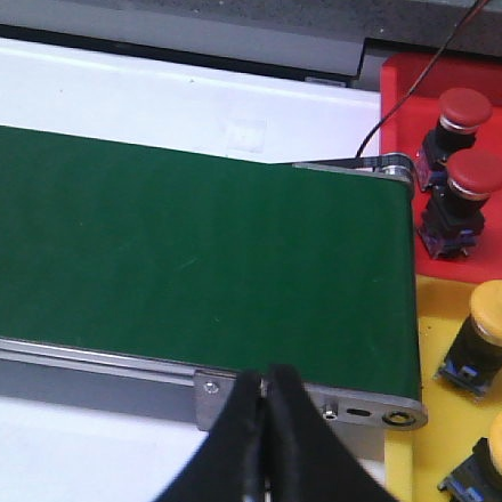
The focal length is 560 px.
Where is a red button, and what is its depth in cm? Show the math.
Location: (466, 107)
Endpoints: (440, 107), (491, 107)
Size in pixels = 491 - 440 = 51 px
Actual size: about 3.4 cm
Distance = focal length * actual size / size in pixels = 560 * 3.4 / 51 = 37.3 cm
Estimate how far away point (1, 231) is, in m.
0.31
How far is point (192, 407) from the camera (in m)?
0.33
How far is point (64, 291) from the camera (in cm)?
29.2
